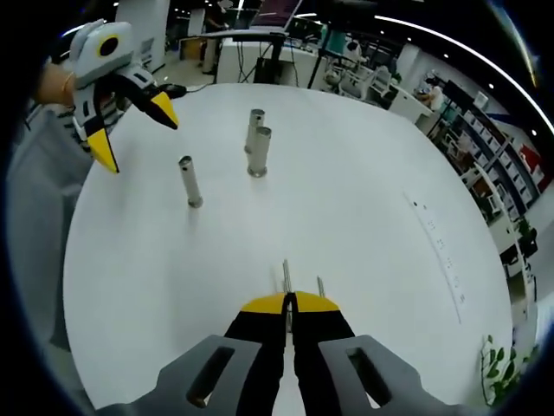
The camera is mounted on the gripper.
What is the depth value of the spot at [317, 84]? 1773 millimetres
Depth of the spot at [349, 110] from the viewer? 477 millimetres
dist the spot at [318, 126] to the spot at [317, 84]? 1968 millimetres
Of the two, the spot at [318, 126] and the spot at [209, 229], which one is farther back? the spot at [318, 126]
Depth to the spot at [239, 196], please. 212 millimetres
Range to the spot at [241, 107]? 342 millimetres
